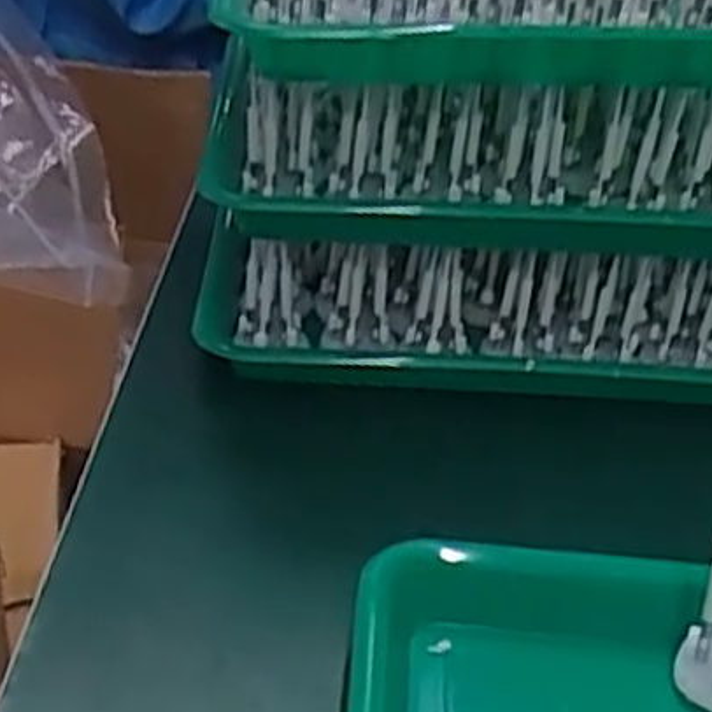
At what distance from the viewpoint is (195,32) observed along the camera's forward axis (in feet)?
3.64

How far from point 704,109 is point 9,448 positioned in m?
0.56

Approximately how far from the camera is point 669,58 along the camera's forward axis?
48.0 centimetres

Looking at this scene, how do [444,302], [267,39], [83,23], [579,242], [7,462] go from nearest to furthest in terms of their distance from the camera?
[267,39] → [579,242] → [444,302] → [7,462] → [83,23]

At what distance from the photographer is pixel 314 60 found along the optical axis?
0.47 meters

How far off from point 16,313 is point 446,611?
48.3 centimetres

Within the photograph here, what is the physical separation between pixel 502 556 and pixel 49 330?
0.47m

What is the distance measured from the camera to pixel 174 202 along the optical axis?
111.5cm

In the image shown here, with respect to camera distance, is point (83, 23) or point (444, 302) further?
point (83, 23)

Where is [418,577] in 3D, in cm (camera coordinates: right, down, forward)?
(2.3, 8.4, 42.7)

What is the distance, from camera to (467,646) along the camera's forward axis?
17.23 inches

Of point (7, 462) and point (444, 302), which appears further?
point (7, 462)

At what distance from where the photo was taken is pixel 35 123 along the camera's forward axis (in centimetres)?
67.9

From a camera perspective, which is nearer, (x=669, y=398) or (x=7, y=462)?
(x=669, y=398)

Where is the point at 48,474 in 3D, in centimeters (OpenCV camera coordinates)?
(-23.3, 9.0, 85.1)

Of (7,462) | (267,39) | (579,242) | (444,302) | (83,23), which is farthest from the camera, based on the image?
(83,23)

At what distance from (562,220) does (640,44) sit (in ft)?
0.25

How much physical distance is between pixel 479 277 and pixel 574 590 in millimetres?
219

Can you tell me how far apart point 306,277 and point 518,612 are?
0.937 ft

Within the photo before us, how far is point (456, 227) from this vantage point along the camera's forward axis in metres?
0.52

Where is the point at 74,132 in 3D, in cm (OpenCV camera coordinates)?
(-16.2, -12.8, 66.0)

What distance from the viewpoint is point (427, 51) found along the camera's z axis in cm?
46.8

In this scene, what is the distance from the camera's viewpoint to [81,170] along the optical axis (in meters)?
0.66
